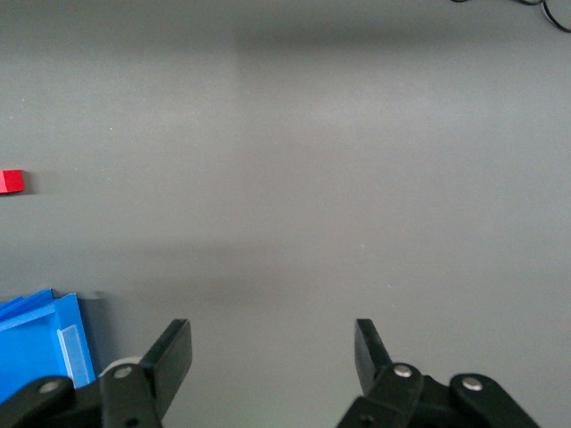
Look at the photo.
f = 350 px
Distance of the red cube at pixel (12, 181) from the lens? 0.562 meters
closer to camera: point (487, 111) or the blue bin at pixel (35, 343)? Point (487, 111)
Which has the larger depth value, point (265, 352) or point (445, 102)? Point (265, 352)
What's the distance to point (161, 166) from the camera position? 0.569 meters
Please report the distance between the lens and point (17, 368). 0.653 meters
